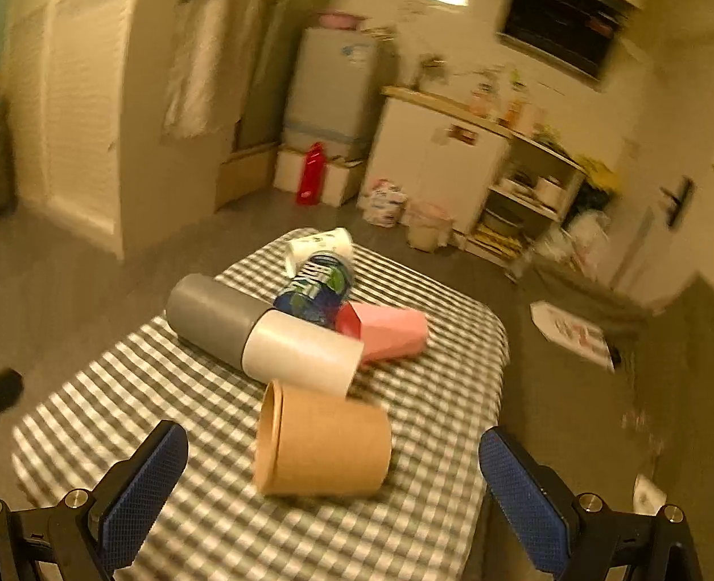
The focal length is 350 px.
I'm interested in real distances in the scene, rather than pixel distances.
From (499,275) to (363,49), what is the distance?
1.501 metres

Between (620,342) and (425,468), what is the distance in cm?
116.7

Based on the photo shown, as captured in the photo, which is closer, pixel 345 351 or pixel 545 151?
pixel 345 351

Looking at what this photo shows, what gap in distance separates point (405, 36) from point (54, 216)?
2349 millimetres

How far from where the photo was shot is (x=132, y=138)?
97.7 cm

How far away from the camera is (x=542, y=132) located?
70.24 inches

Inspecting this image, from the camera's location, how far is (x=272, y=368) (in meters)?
0.293

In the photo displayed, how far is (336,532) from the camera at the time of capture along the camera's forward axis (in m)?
0.223

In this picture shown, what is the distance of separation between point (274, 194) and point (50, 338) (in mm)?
1530

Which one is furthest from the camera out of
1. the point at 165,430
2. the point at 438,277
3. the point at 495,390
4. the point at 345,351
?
the point at 438,277

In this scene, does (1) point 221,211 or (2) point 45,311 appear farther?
(1) point 221,211

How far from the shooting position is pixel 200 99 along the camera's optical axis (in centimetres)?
113.5

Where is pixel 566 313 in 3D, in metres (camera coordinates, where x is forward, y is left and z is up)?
(1.085, -0.746, -0.065)

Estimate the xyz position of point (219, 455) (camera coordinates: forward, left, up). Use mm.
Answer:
(251, 113, -135)

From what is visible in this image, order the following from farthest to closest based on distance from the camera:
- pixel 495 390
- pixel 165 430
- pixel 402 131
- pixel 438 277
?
pixel 402 131 > pixel 438 277 > pixel 495 390 > pixel 165 430

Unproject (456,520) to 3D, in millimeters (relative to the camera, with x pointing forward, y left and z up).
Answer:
(251, -91, -198)

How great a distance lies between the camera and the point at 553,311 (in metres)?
1.076

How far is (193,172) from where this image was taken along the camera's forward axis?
1390 millimetres

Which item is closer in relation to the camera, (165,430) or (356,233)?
(165,430)

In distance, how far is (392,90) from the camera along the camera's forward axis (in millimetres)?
1775

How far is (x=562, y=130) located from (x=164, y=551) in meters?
2.570

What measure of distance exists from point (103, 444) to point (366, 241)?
5.540 ft

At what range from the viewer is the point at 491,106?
1.759 meters
